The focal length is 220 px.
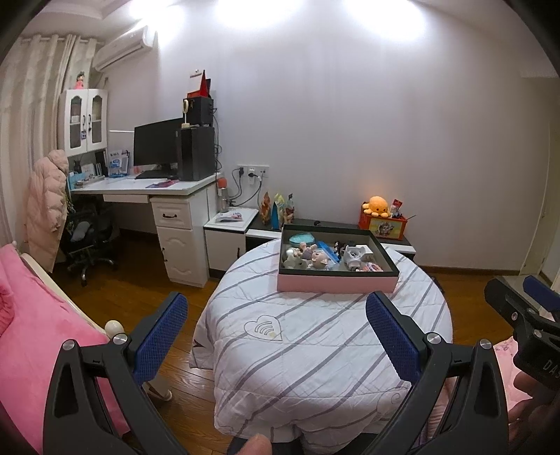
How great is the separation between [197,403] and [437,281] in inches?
79.98

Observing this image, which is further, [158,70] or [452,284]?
[452,284]

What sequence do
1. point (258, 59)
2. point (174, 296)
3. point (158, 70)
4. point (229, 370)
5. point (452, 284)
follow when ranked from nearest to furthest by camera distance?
point (174, 296), point (229, 370), point (258, 59), point (158, 70), point (452, 284)

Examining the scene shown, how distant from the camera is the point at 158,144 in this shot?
1.442 meters

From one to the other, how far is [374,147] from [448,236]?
1.091 meters

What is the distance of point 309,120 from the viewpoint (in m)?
1.376

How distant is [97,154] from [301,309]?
8.594 ft

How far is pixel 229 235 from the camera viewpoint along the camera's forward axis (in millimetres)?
1405

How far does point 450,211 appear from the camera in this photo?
1.405 meters

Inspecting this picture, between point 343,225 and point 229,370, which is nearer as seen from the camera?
point 229,370

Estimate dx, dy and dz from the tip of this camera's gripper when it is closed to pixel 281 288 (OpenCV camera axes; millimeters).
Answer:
(16, 90, 323)

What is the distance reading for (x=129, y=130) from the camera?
1.604 meters

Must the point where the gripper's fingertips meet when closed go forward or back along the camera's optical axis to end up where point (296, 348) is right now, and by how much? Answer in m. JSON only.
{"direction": "forward", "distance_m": 0.188}

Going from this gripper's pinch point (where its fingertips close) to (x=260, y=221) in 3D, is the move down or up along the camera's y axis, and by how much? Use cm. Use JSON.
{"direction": "up", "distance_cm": 10.3}

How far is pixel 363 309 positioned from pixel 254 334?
227 millimetres

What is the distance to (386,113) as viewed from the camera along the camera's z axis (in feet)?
4.072

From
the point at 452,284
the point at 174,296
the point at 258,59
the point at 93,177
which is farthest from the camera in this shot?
the point at 93,177

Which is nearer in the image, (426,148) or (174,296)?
(174,296)

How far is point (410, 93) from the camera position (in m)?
1.123

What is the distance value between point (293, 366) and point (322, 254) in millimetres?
251

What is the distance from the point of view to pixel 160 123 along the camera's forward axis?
137.5 cm

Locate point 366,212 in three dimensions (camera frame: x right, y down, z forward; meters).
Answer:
(0.631, -0.123, 1.376)

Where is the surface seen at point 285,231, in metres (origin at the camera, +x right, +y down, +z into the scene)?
(0.034, 0.005, 0.645)

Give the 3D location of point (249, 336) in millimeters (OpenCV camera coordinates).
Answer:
(-43, 184, 338)

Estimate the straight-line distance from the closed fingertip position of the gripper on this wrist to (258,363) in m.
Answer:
0.239

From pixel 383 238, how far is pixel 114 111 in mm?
2776

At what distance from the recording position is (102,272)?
4.762 ft
